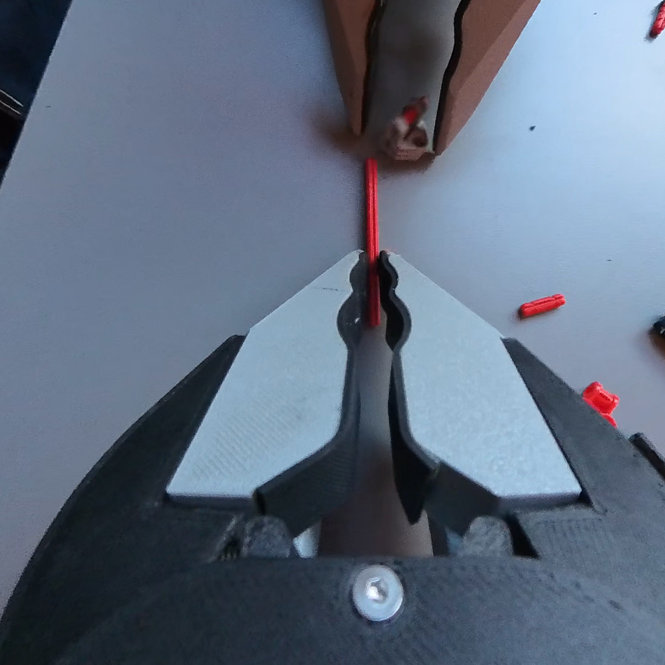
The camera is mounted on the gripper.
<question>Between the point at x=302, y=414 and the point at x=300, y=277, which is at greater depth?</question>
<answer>the point at x=300, y=277</answer>
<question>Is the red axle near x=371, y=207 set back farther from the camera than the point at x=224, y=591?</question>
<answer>yes</answer>
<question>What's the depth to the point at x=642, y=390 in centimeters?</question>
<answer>roughly 13.8 centimeters</answer>
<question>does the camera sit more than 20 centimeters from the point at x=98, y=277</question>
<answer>no</answer>
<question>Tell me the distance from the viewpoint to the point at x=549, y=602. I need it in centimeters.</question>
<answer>roughly 4.9 centimeters</answer>
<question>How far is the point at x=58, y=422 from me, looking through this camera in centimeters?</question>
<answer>roughly 15.2 centimeters</answer>
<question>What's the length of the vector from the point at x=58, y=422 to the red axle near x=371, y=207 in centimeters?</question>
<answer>roughly 12.6 centimeters</answer>
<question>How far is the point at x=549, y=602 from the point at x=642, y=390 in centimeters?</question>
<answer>roughly 12.1 centimeters</answer>
